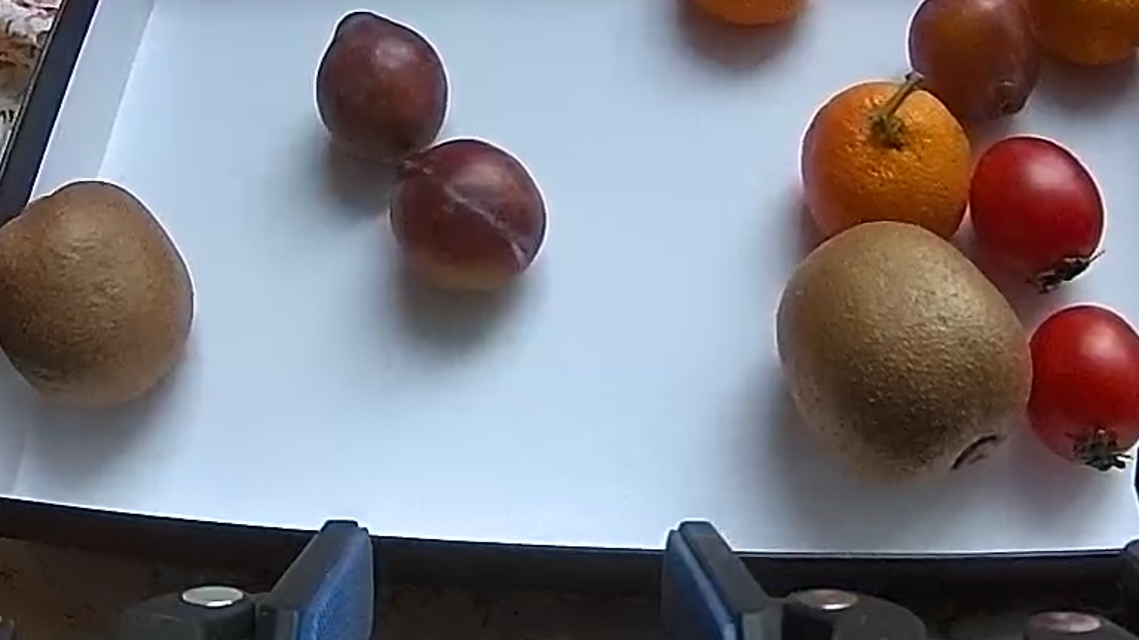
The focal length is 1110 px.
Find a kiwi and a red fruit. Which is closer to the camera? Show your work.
Kiwi: pixel (899, 343), depth: about 21.4 cm
Red fruit: pixel (471, 216), depth: about 25.7 cm
Compare the depths: 21.4 < 25.7
Closer to the camera: kiwi
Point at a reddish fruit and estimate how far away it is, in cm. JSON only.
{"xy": [1089, 363], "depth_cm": 22.2}
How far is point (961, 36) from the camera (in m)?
0.264
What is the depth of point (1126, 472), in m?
0.233
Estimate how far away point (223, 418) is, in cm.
27.4
